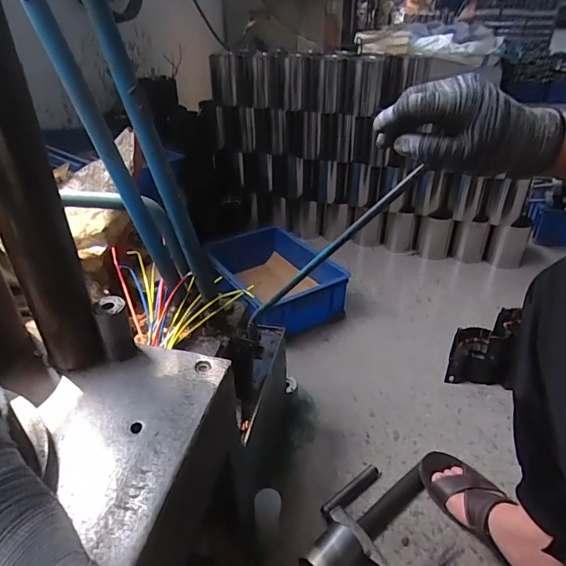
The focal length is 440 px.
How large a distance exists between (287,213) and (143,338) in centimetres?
110.2

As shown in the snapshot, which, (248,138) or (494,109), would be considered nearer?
(494,109)

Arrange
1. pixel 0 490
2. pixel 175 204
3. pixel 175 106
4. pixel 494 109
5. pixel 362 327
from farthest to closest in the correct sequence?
pixel 175 106
pixel 362 327
pixel 175 204
pixel 494 109
pixel 0 490

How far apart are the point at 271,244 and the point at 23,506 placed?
124.6 cm

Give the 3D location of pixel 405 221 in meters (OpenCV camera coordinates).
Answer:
(0.430, -0.216, 1.558)

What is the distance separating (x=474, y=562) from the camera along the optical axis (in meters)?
0.747

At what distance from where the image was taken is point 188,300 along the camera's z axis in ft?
2.362

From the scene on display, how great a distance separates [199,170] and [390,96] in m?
0.721

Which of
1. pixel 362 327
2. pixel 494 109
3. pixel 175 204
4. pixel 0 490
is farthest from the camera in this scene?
pixel 362 327

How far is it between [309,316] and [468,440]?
19.14 inches

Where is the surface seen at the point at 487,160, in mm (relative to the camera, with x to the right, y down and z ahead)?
(188, -112, 406)

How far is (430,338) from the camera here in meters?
1.235

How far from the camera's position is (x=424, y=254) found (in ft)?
5.205

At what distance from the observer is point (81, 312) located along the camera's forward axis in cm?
51.3

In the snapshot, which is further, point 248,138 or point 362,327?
point 248,138

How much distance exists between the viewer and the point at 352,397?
1.037 metres

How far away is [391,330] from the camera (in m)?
1.261

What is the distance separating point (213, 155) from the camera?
1631 mm

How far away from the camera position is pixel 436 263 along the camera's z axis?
155.9 cm

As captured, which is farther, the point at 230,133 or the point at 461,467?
the point at 230,133

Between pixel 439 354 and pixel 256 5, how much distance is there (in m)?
1.915

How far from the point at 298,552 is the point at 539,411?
46.9 cm

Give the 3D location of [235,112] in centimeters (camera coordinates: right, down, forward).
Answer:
(-16.8, -60.0, 155.3)
